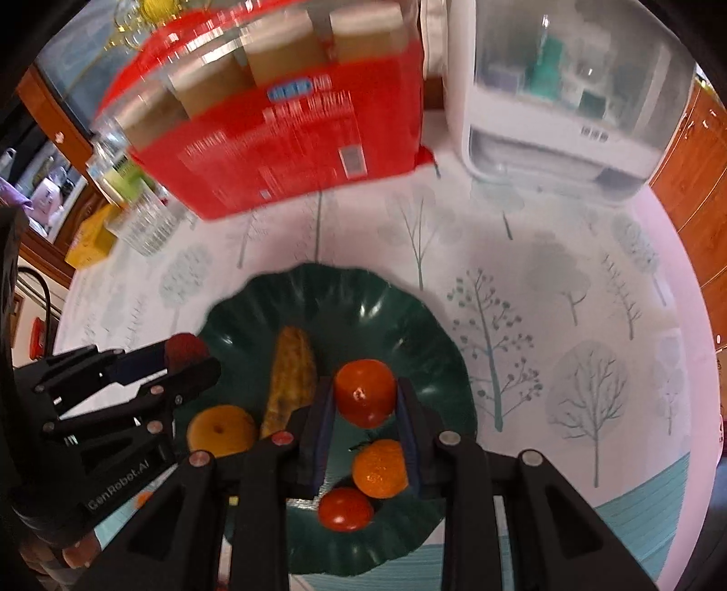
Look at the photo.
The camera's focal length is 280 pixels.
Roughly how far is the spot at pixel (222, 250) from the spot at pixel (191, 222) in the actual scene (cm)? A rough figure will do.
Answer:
Approximately 10 centimeters.
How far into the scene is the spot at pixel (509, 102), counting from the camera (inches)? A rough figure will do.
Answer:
6 inches from the camera.
